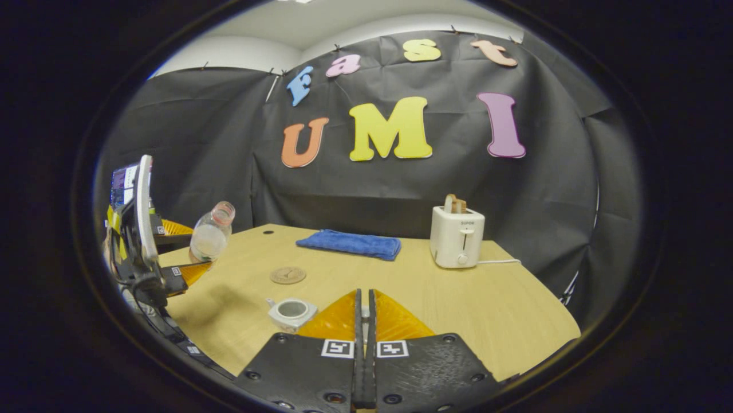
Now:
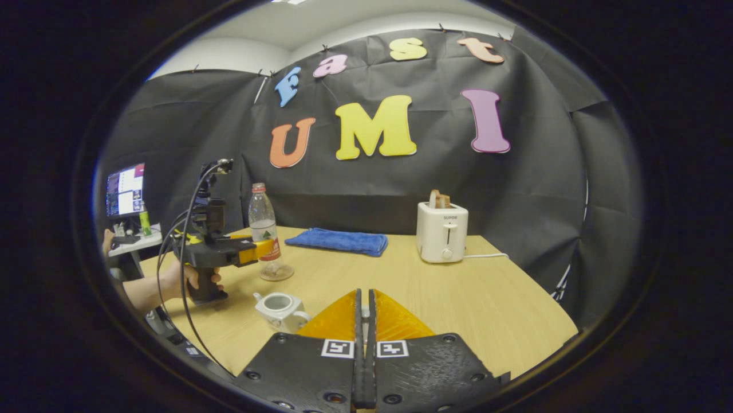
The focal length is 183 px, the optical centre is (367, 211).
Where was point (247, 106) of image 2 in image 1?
[258, 105]
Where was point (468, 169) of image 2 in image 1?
[484, 173]
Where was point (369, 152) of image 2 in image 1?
[383, 154]
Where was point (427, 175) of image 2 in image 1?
[442, 179]
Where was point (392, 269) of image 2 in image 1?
[406, 273]
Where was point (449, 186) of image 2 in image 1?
[465, 191]
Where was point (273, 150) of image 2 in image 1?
[285, 149]
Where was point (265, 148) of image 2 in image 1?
[277, 147]
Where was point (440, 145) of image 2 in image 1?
[456, 148]
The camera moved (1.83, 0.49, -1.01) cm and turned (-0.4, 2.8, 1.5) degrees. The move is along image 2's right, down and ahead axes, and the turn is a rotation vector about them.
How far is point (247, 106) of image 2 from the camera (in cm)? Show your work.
Match in image 1: (258, 105)
Lens distortion: too large to triangulate
Estimated depth ≈ 94.4 cm
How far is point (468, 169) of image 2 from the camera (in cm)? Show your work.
Match in image 1: (484, 173)
Lens distortion: too large to triangulate
Estimated depth ≈ 56.7 cm
